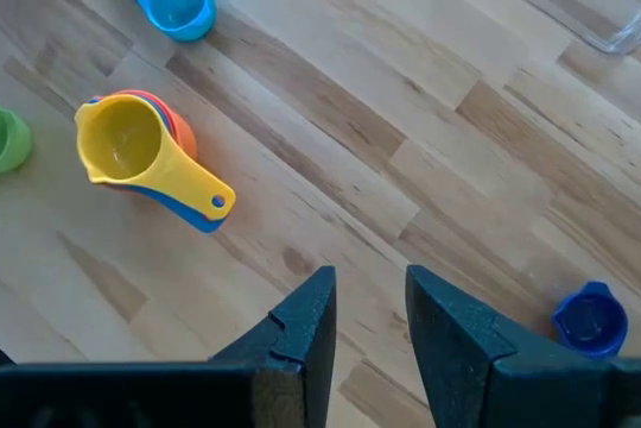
fingertips to the blue cup located at [182, 18], full move in tool frame pls

Left: 163 millimetres, up: 104 millimetres, forward: 318 millimetres

What's the distance from the claw tips to the yellow cup located at [132, 155]?

308 millimetres

